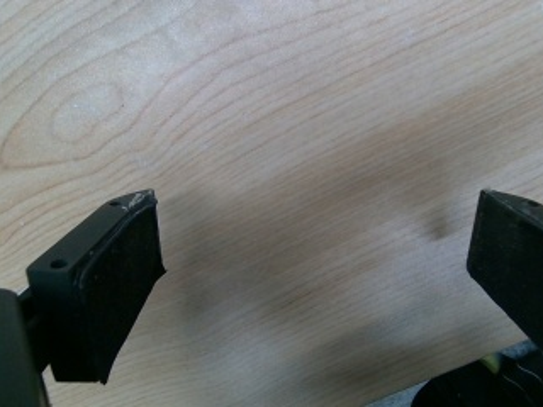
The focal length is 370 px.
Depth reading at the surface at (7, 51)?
4.5 inches

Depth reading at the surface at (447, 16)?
4.0 inches

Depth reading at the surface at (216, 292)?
5.1 inches

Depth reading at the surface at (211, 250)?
5.0 inches

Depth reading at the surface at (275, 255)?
4.9 inches

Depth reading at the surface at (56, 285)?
2.5 inches

